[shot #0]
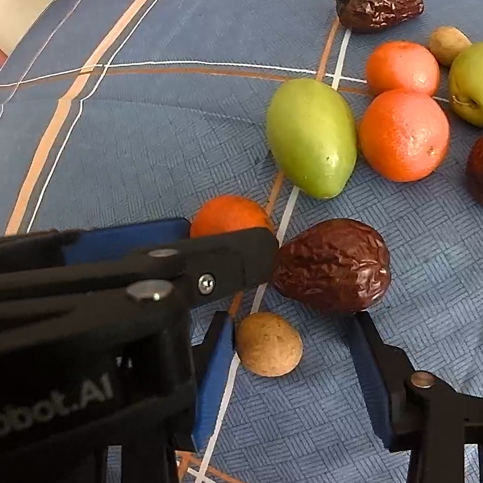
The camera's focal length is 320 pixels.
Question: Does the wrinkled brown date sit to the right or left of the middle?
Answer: Right.

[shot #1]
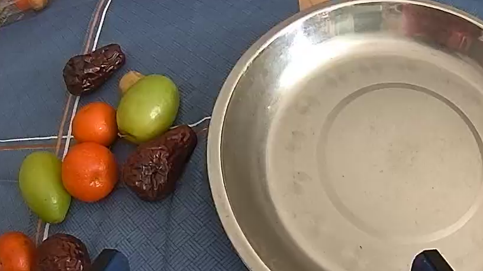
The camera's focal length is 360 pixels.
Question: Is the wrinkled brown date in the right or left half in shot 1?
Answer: Left.

